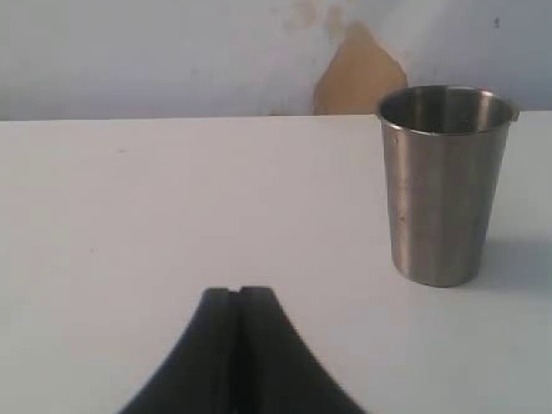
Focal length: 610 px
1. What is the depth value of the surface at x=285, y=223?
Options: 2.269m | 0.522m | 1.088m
0.522m
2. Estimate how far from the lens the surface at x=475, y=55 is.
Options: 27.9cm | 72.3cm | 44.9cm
72.3cm
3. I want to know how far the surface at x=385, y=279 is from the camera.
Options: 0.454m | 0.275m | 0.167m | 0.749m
0.454m
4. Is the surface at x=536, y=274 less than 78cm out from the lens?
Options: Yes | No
Yes
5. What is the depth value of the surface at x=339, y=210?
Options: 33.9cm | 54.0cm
54.0cm
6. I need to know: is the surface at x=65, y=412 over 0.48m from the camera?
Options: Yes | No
No
